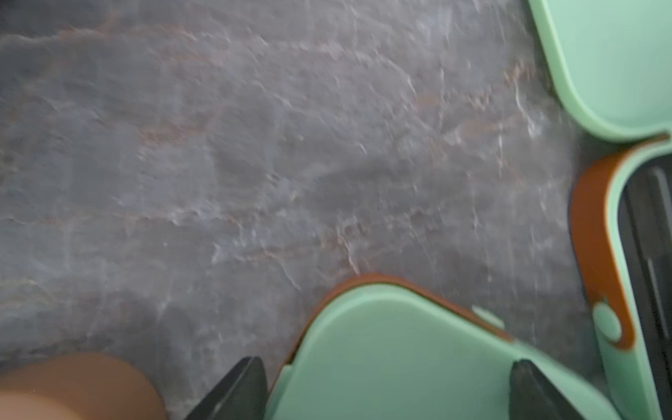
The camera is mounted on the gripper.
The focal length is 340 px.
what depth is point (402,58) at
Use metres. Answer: 0.123 m.
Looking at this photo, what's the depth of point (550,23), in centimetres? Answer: 11.6 cm.
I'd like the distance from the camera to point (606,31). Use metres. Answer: 0.119 m.
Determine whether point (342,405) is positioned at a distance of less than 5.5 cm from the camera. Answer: No.
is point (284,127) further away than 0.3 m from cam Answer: No.
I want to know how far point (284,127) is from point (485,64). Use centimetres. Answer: 8.0 cm.
